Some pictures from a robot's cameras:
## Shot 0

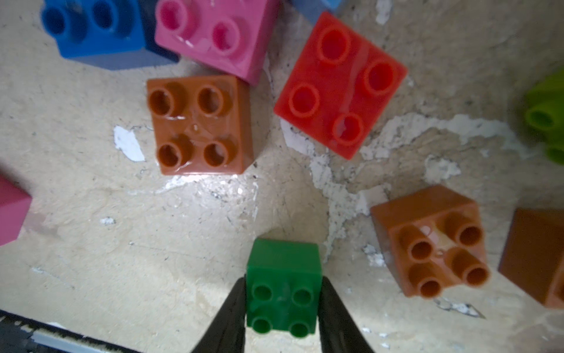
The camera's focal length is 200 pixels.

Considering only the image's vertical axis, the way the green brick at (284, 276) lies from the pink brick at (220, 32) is down.
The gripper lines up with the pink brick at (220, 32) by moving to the left.
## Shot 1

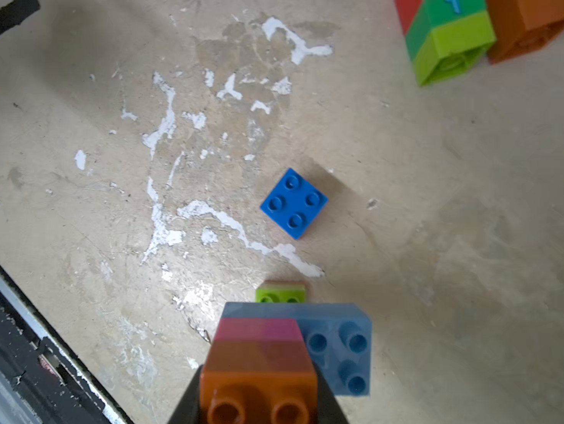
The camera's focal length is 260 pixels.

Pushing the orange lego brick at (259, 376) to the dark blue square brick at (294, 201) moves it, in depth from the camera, farther
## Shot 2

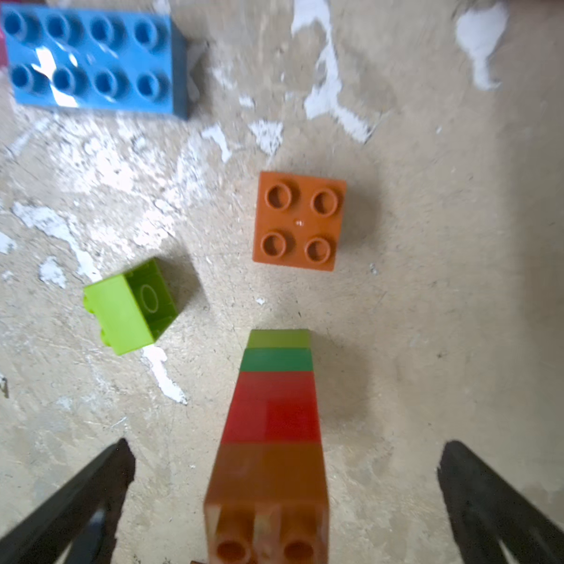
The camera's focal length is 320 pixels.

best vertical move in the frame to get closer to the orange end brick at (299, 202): up
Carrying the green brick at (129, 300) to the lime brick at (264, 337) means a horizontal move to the right in the frame.
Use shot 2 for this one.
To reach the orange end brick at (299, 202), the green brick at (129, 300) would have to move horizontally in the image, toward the right.
